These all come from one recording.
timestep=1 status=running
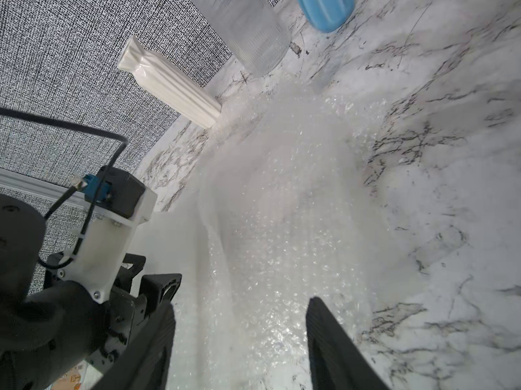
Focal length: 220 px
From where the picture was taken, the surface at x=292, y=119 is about 32.1 centimeters away.
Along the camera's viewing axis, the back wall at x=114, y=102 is 52.5 centimeters out.
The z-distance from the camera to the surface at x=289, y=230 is 26.6 centimeters.
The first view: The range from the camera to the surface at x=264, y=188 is 31.0 centimeters.
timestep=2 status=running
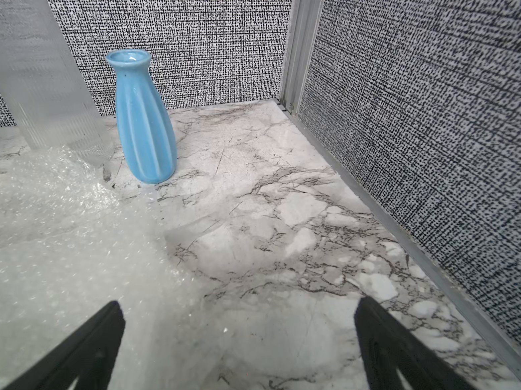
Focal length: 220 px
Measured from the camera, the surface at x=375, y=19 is 31.1 centimeters away.
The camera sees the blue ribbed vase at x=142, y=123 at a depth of 20.4 centimeters.
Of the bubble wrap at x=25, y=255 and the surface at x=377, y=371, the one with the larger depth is the bubble wrap at x=25, y=255.
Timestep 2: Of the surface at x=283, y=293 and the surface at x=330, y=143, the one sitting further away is the surface at x=330, y=143.
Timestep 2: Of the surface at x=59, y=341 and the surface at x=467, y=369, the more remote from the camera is the surface at x=467, y=369.
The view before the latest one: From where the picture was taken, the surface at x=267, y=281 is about 26.2 centimeters away.
